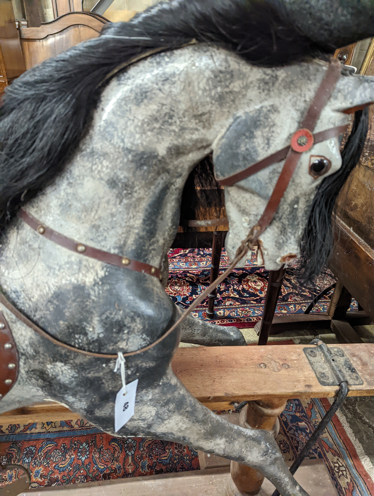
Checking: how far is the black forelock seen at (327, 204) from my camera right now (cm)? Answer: 52.9 centimetres
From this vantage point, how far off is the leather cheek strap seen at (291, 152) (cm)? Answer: 44.0 centimetres
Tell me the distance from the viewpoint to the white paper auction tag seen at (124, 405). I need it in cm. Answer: 50.6 centimetres
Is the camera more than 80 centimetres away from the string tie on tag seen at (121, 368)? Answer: no
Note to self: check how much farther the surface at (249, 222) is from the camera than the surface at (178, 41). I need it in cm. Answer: 7.6 centimetres
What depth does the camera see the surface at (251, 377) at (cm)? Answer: 73.0 centimetres
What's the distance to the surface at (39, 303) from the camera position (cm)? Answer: 46.9 centimetres
